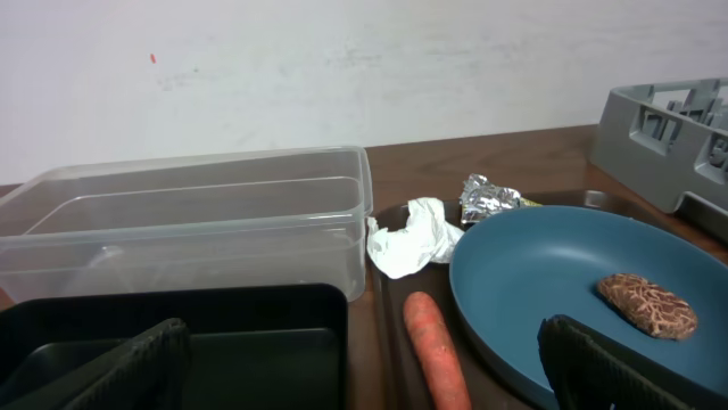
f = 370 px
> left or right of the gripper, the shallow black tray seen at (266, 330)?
left
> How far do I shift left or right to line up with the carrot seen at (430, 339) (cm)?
4.4 cm right
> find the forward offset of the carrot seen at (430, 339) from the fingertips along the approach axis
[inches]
~4.5 in
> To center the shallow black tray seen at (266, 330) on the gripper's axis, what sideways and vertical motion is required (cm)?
8.0 cm left, 14.8 cm down
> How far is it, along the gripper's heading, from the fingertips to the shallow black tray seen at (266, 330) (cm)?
~15.0 cm
